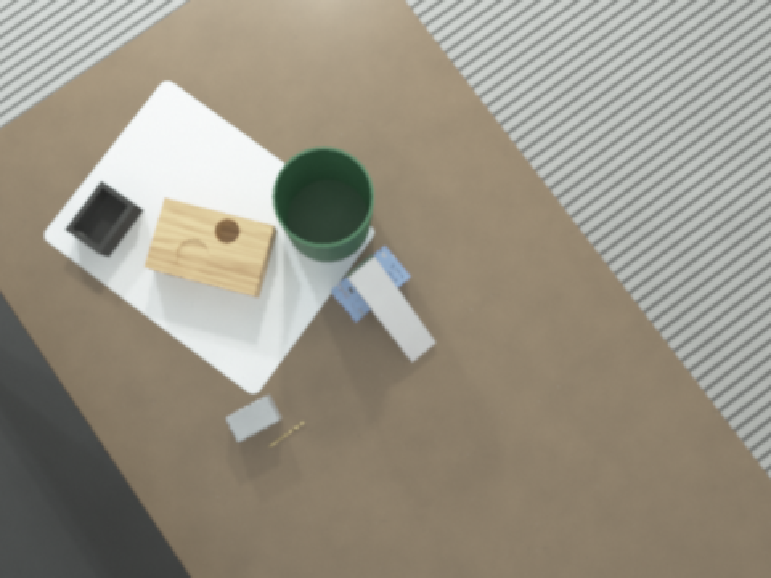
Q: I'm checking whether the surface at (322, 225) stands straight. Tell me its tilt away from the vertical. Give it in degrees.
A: 90 degrees
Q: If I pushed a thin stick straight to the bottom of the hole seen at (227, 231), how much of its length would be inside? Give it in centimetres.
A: 3.7 centimeters
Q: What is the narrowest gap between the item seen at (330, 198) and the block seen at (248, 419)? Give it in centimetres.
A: 21.9 centimeters
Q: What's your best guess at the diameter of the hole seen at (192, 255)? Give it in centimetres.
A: 5.0 centimeters
